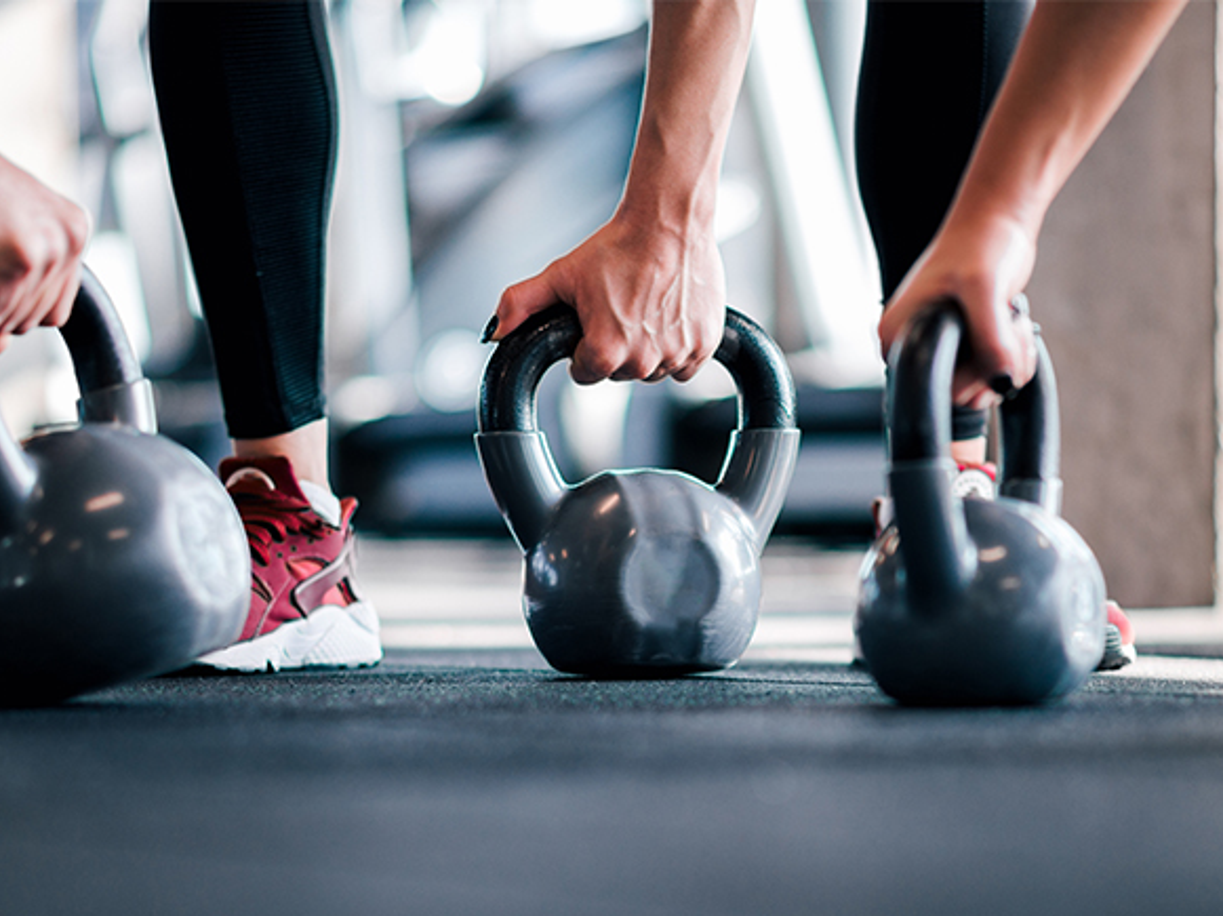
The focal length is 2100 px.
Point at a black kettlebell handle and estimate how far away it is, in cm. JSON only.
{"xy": [537, 466], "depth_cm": 116.8}
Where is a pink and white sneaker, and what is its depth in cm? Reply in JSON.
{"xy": [295, 575], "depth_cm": 124.8}
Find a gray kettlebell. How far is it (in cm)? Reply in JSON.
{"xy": [68, 514], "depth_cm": 96.2}
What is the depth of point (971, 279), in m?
0.930
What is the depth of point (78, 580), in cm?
96.0
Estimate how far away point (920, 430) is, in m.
0.931
